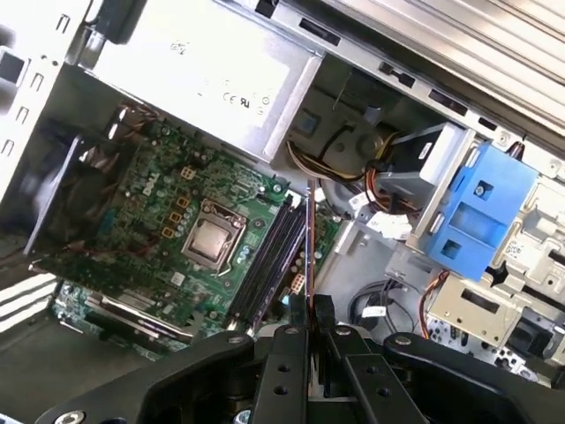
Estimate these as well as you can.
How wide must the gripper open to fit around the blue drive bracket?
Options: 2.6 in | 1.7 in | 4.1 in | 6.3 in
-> 1.7 in
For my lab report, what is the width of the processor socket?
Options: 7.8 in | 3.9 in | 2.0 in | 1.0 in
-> 2.0 in
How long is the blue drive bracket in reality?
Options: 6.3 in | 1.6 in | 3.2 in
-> 3.2 in
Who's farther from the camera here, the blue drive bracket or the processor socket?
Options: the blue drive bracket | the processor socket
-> the processor socket
